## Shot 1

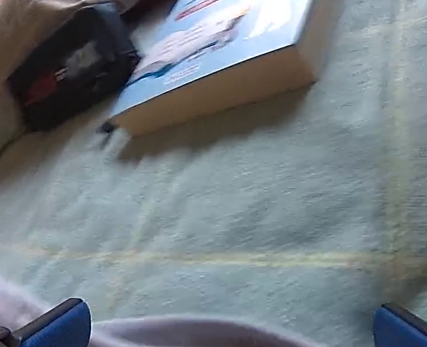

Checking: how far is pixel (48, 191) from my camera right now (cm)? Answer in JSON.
{"estimate_cm": 40.5}
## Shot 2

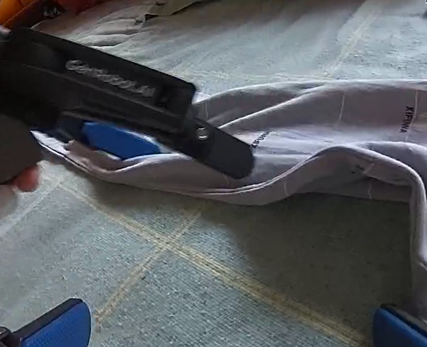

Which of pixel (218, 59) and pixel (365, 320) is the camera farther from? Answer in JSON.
{"estimate": "pixel (218, 59)"}
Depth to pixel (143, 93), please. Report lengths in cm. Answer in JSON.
{"estimate_cm": 16.1}
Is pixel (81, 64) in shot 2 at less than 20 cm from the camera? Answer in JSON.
{"estimate": true}
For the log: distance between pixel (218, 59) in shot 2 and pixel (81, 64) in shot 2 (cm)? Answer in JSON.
{"estimate_cm": 24.8}
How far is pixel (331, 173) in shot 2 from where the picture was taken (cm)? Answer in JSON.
{"estimate_cm": 18.2}
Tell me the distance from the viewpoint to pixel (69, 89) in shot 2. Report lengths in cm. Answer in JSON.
{"estimate_cm": 16.1}
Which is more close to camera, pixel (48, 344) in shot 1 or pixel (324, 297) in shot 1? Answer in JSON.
{"estimate": "pixel (48, 344) in shot 1"}
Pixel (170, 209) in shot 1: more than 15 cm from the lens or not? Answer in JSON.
{"estimate": true}
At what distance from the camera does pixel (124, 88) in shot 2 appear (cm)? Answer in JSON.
{"estimate_cm": 16.1}
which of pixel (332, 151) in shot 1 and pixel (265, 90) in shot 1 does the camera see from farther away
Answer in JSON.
{"estimate": "pixel (265, 90) in shot 1"}
